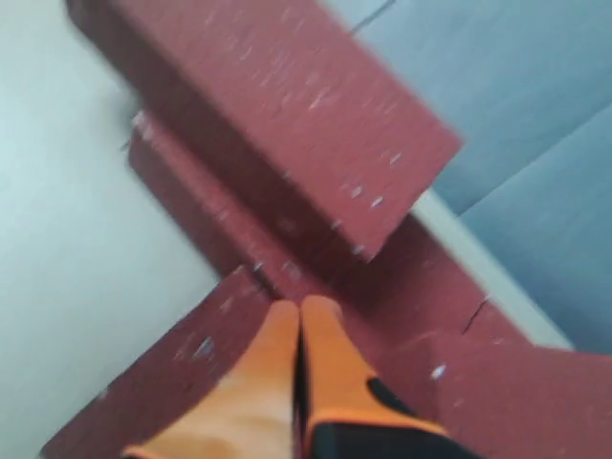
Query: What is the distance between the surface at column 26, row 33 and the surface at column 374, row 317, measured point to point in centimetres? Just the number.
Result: 30.4
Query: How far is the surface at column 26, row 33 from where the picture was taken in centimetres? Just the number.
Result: 33.0
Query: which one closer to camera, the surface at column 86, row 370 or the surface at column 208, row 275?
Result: surface at column 86, row 370
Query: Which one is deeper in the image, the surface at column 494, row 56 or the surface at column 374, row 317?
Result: surface at column 494, row 56
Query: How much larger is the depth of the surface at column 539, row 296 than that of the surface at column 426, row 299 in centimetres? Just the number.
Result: 10.6
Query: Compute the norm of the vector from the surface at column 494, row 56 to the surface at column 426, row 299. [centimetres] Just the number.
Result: 18.0
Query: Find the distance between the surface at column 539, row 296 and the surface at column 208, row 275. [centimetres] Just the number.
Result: 28.2
